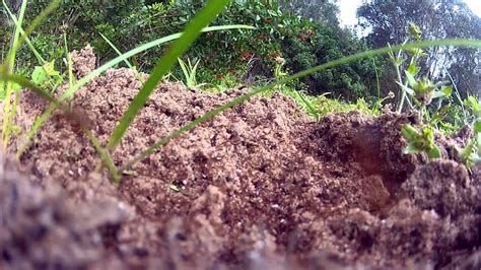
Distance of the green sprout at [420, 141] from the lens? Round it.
41 centimeters or so.
